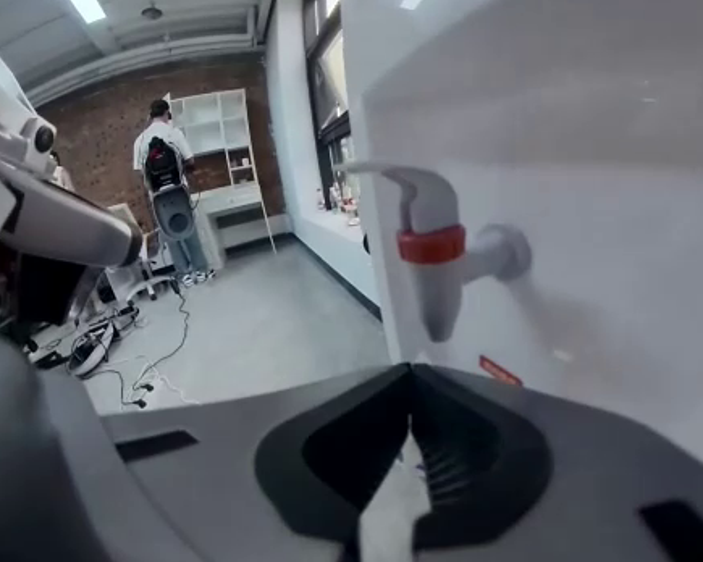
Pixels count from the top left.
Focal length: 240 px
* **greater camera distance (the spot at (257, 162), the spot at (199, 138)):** spot at (257, 162)
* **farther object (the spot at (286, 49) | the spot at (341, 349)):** spot at (286, 49)
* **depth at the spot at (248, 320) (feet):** 5.0
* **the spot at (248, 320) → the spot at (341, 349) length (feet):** 2.3
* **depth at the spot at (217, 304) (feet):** 6.0
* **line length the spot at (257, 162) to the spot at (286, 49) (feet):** 4.6
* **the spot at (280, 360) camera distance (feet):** 3.8
